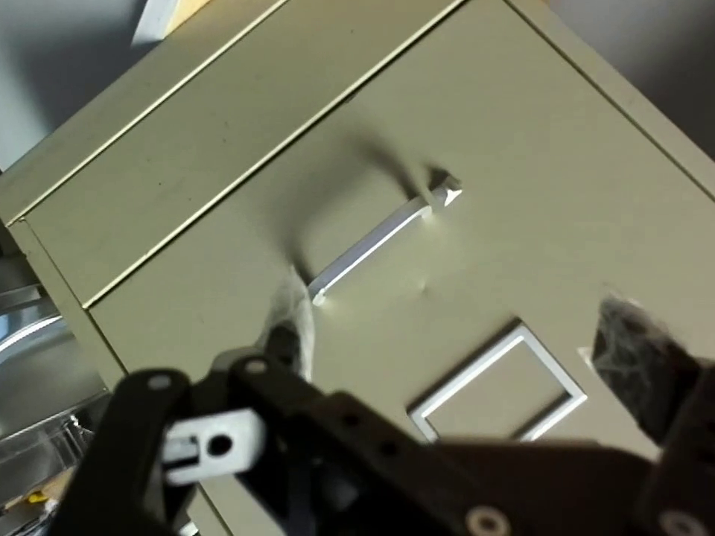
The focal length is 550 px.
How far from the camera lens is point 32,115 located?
437 millimetres

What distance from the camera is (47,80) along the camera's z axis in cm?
42.1

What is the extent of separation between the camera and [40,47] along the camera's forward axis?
16.29 inches

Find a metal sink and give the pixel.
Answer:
(22,388)

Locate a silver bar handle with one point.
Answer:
(373, 246)

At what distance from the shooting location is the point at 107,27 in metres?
0.395

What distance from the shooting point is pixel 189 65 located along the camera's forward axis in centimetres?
37.4

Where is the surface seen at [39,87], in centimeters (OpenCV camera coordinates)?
(-25.3, -14.3, 42.6)

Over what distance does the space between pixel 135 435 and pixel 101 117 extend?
1.139 feet

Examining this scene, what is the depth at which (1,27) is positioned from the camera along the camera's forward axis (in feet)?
1.389

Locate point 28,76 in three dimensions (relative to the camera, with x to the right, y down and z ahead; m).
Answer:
(-0.261, -0.152, 0.426)

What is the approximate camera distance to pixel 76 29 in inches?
15.76

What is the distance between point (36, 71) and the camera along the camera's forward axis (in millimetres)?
422
